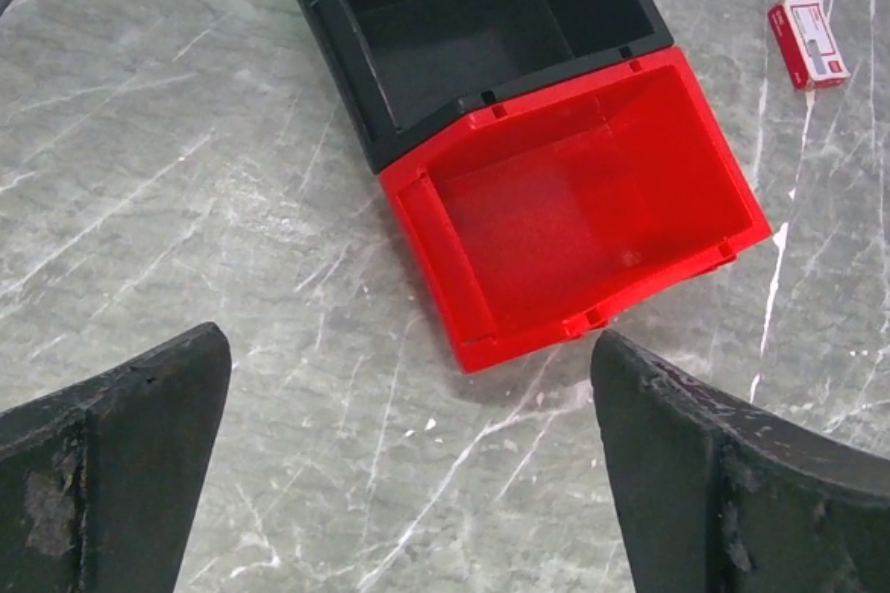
[request] Tell me the distance between the camera and the black plastic bin seen at 475,0.
[reply] Close to 43.7 cm.
[request] Longest side of the red plastic bin seen at 572,200 — how long?
[reply] 18.2 cm end to end.
[request] Checking: how far is the red plastic bin seen at 572,200 from my camera right now?
[reply] About 41.8 cm.
[request] What's the length of the vector from the red plastic bin seen at 572,200 to the black plastic bin seen at 475,0?
[reply] Best guess: 15.0 cm.
